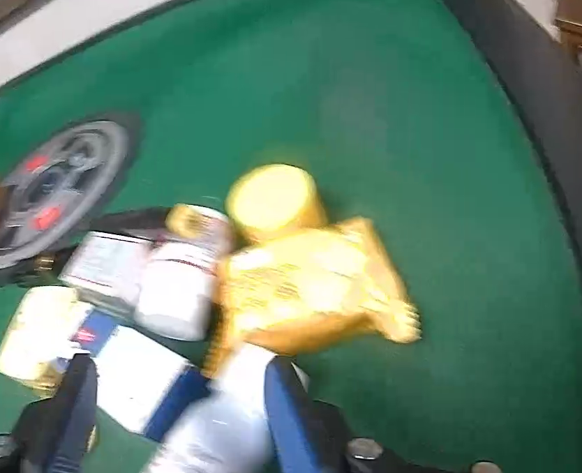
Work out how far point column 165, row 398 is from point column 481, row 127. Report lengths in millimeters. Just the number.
226
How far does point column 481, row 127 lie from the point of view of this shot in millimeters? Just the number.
237
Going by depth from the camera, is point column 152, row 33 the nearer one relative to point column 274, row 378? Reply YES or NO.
NO.
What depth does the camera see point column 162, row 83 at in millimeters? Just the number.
412
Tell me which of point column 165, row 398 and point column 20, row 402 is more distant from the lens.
point column 20, row 402
